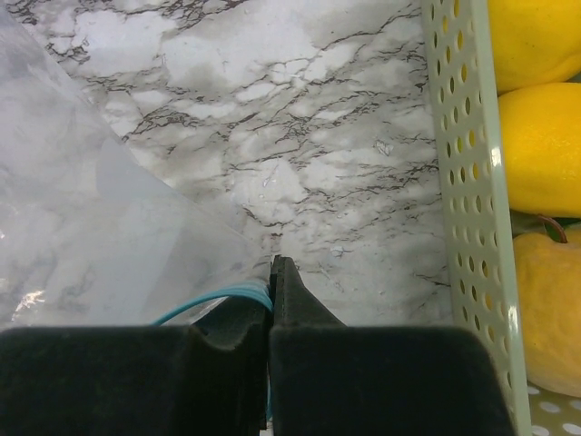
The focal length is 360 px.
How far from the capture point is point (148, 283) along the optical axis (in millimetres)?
226

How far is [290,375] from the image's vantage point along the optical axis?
3.1 centimetres

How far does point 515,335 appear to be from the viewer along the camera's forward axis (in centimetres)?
13.5

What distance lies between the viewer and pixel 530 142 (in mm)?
152

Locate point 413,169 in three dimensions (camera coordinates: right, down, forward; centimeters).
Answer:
(7.3, -3.1, 21.5)

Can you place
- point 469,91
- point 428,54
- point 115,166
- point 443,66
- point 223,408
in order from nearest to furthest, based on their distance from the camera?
1. point 223,408
2. point 469,91
3. point 443,66
4. point 428,54
5. point 115,166

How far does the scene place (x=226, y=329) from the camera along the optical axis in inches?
3.03

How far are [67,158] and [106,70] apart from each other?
62 mm

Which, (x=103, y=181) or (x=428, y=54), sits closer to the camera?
(x=428, y=54)

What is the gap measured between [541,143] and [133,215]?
0.22 metres

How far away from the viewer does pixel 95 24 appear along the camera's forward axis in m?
0.22

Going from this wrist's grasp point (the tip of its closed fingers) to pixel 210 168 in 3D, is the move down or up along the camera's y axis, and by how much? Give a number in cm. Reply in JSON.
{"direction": "up", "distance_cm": 5.2}

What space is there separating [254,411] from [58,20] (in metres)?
0.27

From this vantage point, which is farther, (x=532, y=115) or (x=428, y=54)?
(x=428, y=54)

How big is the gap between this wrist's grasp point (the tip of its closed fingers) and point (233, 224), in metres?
0.08

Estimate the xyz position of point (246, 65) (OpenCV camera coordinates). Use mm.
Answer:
(-29, -95, 218)

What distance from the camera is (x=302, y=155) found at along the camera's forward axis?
0.716 feet

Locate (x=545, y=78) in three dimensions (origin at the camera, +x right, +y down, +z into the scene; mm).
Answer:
(113, -64, 158)

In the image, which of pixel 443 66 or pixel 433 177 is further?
pixel 433 177

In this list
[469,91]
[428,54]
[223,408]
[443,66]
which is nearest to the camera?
[223,408]

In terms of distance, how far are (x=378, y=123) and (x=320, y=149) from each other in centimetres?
3.8

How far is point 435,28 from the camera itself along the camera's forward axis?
0.19 m

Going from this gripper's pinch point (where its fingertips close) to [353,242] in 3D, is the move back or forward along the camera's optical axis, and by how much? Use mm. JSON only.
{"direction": "forward", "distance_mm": 69}

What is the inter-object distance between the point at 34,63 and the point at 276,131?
164 millimetres

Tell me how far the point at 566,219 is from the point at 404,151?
90 millimetres

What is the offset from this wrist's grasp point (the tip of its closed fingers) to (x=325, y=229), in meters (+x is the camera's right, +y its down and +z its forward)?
(0.025, -0.014, 0.070)

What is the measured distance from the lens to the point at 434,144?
0.700ft
